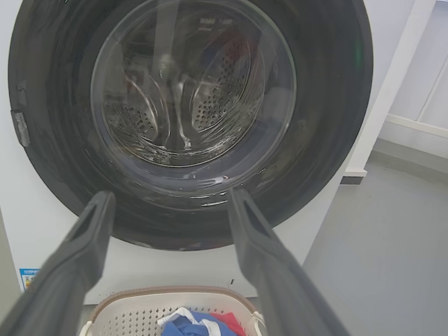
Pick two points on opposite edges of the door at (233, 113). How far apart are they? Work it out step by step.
Actual span: about 47.9 cm
Edge pixels: (11, 113), (363, 113)
Span in pixels = 363 - 11 = 352 px
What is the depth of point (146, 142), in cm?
48.8
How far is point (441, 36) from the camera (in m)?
1.399
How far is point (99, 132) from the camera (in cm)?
43.8
